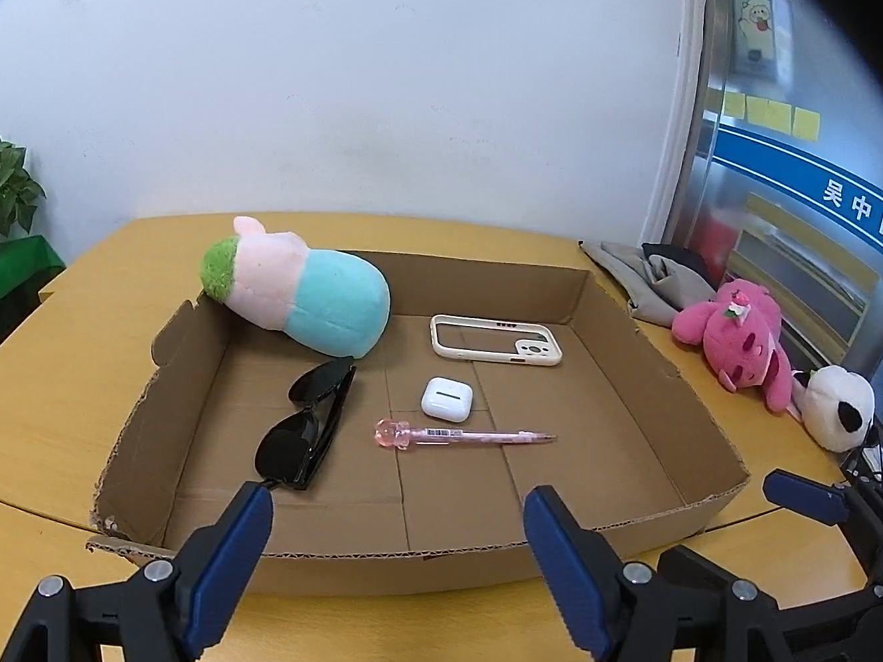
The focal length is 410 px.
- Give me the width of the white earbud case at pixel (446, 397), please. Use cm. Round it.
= 4
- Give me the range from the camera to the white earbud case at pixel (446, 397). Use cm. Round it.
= 35
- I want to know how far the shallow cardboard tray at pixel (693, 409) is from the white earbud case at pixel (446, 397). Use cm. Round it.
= 22
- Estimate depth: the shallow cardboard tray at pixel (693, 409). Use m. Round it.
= 0.28
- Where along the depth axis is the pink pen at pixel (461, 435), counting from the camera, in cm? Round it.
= 32
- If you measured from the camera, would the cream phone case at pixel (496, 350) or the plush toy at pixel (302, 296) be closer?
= plush toy
